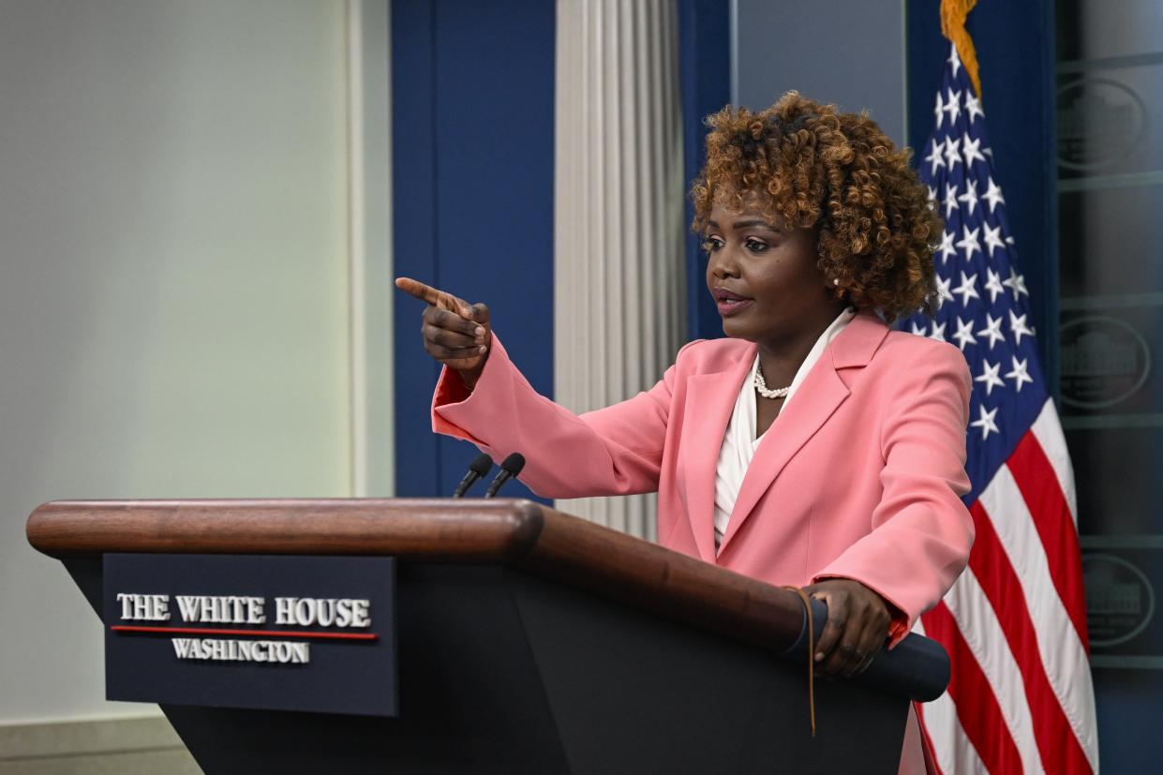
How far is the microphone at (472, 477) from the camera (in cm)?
496.4
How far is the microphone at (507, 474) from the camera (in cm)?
494.1
